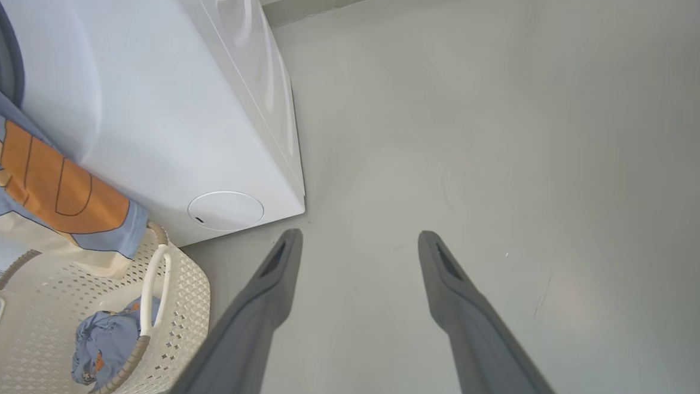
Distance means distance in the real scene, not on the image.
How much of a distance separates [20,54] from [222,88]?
0.167 metres

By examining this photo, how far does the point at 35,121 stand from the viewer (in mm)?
281

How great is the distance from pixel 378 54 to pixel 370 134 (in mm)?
259

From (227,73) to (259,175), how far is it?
0.137 meters

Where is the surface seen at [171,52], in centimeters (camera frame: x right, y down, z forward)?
(-14.9, -12.1, 23.9)

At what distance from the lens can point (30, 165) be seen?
0.916ft

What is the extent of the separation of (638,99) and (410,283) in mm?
506

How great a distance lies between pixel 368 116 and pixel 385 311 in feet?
1.223

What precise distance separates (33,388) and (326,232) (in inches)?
17.20

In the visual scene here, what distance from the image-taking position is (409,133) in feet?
1.799

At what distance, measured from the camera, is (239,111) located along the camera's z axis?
301 millimetres

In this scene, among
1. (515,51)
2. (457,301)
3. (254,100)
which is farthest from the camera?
(515,51)

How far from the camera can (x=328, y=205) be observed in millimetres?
499

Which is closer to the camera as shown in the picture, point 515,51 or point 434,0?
point 515,51

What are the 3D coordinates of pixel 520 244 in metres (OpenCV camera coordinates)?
(0.230, 0.064, 0.400)

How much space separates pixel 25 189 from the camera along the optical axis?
28.5 cm

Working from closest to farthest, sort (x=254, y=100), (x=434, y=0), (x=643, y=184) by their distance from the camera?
(x=254, y=100) < (x=643, y=184) < (x=434, y=0)

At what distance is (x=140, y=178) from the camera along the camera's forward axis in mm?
348

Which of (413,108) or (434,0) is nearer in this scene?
(413,108)

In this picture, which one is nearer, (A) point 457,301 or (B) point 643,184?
(A) point 457,301

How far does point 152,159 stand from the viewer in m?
0.327

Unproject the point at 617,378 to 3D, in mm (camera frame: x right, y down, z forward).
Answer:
(285, 194, 304)

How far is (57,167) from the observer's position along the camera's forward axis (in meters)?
0.291
